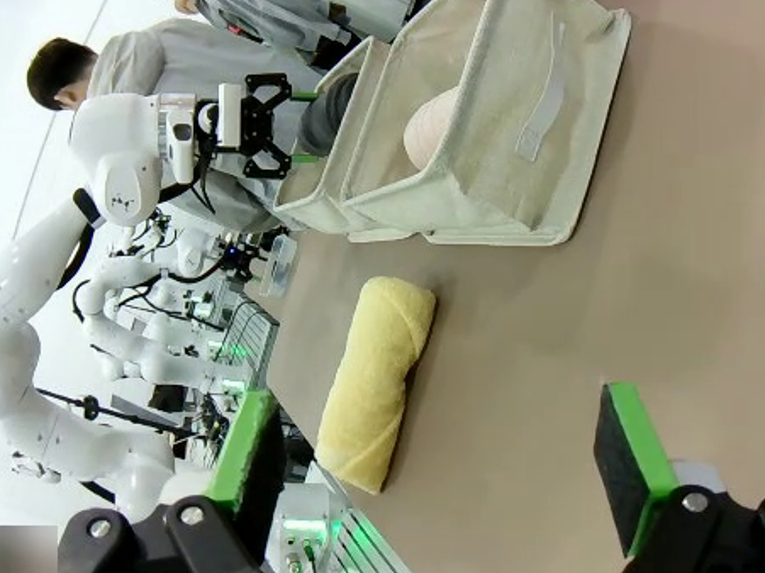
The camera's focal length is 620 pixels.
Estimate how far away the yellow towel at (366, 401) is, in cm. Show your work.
True span ≈ 21.1 cm
Opposite edges: (343, 480), (402, 282)
Apparent span = √((402 − 343)² + (480 − 282)²) = 207 px
Depth = focal length × true span ÷ apparent span = 620 × 21.1 ÷ 207 = 63.2 cm
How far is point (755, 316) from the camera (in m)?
0.308
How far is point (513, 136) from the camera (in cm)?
44.2
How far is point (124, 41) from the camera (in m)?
1.291
